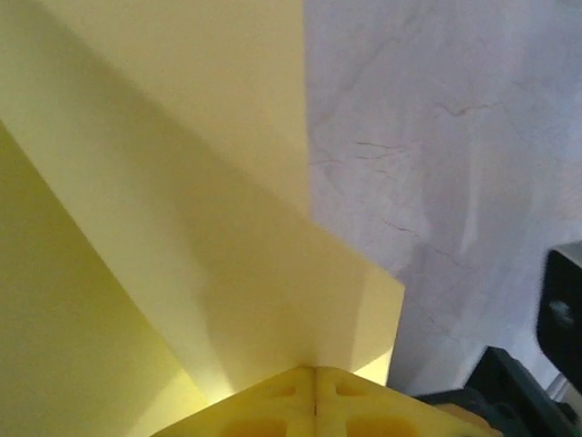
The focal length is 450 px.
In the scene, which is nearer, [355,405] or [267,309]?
[355,405]

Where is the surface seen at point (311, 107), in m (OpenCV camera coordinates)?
(0.006, -0.029, 0.118)

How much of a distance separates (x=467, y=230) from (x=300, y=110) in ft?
0.437

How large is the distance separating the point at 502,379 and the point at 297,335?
109 millimetres

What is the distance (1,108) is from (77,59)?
0.043 feet

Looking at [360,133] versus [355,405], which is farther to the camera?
[360,133]

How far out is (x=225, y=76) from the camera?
0.304 ft

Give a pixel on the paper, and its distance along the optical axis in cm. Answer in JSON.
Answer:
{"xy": [126, 234], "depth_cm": 8.2}

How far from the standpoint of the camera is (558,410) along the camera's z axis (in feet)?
0.514

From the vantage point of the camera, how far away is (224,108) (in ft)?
0.307

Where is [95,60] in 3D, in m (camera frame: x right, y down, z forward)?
(-0.031, -0.025, 0.072)

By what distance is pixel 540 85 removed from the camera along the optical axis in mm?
255

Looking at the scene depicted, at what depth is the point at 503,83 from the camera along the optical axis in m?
0.211

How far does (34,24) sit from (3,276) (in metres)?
0.039

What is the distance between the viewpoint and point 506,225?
10.01 inches

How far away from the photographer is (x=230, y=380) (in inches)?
3.92

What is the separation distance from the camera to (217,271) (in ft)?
0.312

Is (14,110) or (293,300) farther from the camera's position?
(293,300)
